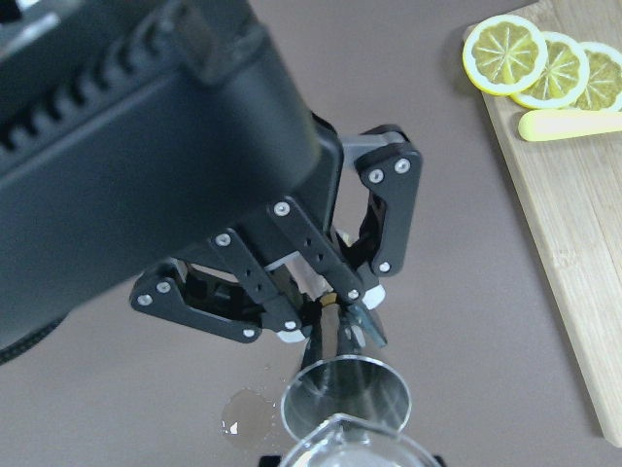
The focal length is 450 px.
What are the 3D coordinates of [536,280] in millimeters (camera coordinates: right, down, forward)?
(173, 37, 346)

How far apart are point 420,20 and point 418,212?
0.151 meters

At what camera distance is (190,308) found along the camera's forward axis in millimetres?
180

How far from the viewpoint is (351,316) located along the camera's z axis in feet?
0.611

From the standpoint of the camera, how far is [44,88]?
6.3cm

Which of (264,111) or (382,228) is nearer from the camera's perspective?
(264,111)

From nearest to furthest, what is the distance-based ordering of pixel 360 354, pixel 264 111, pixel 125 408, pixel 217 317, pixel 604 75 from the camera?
pixel 264 111 < pixel 360 354 < pixel 217 317 < pixel 604 75 < pixel 125 408

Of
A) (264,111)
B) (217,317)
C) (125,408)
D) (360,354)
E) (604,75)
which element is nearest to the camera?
(264,111)

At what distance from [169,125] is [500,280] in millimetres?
336

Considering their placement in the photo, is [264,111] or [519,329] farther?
[519,329]

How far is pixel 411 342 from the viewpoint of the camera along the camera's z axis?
35.1 cm

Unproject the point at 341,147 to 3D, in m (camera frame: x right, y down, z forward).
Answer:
(0.010, -0.030, 0.159)

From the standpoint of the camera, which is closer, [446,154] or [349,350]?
[349,350]

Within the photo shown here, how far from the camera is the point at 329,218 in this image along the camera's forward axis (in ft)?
0.554

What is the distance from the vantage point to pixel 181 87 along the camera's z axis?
56mm

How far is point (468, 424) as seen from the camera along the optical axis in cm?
34.8

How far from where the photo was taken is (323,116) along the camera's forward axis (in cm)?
35.7

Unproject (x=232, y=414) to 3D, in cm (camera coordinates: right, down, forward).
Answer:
(-6.4, 14.6, 36.0)

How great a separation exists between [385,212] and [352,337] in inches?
1.88

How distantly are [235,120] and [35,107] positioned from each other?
0.028 m

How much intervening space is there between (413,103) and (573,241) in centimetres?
15.7

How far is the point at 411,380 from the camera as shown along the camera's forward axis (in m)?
0.351

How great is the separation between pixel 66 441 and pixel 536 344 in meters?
0.384
